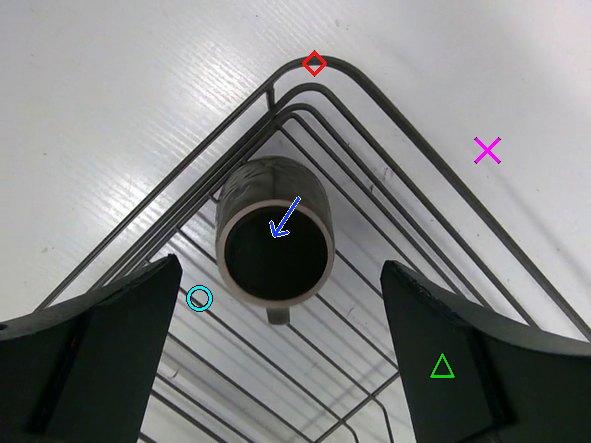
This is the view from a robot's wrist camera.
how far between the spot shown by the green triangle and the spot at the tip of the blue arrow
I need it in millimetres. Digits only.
81

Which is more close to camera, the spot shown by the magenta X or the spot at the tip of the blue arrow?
spot at the tip of the blue arrow

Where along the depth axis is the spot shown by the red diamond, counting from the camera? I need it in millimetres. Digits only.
226

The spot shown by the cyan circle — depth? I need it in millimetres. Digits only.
266

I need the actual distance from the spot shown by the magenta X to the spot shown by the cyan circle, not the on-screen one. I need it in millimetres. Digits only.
232

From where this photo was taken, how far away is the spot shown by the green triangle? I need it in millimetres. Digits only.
90

